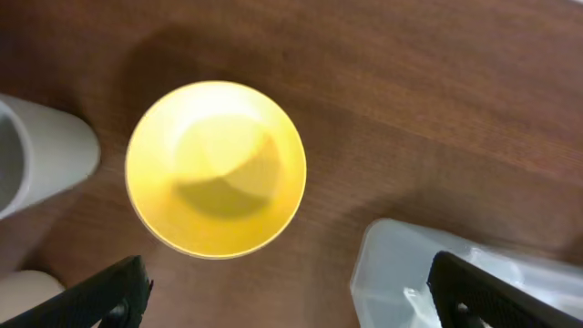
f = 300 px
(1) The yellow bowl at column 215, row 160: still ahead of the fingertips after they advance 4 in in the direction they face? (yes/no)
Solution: yes
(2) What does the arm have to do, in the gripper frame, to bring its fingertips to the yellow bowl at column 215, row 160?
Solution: left: 63 mm; down: 32 mm; forward: 149 mm
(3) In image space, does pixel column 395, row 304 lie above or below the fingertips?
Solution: below
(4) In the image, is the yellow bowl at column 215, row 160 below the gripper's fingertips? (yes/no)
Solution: no
